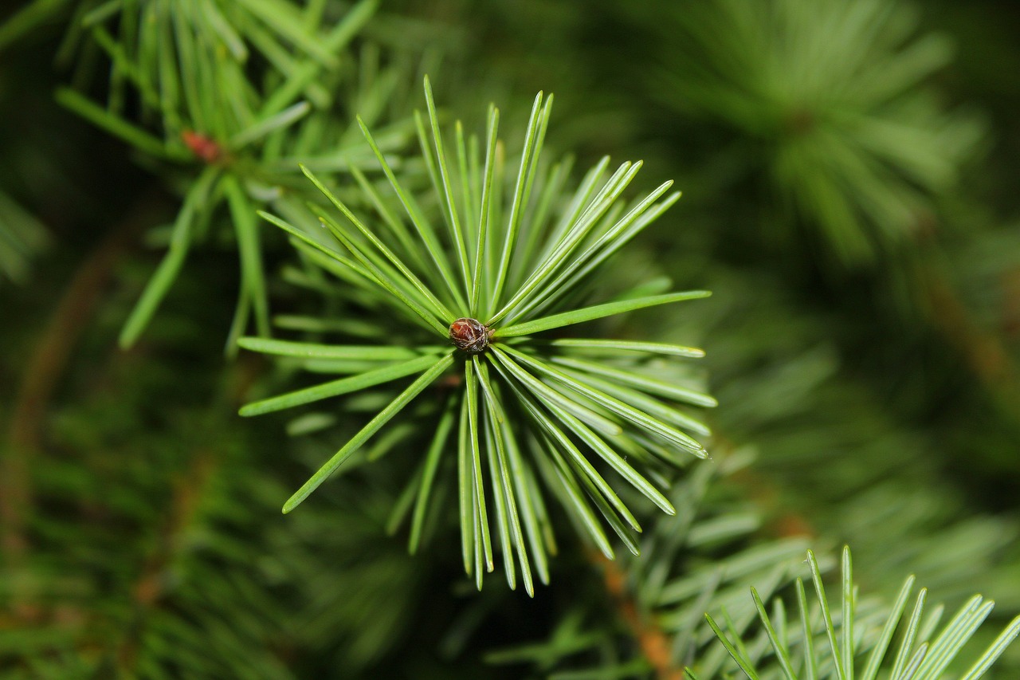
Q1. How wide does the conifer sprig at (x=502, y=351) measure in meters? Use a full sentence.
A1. In reality, the conifer sprig at (x=502, y=351) is 0.050 m wide.

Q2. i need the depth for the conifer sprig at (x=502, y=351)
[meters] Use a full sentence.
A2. Relative to the camera, the conifer sprig at (x=502, y=351) sits at a depth of 0.092 m.

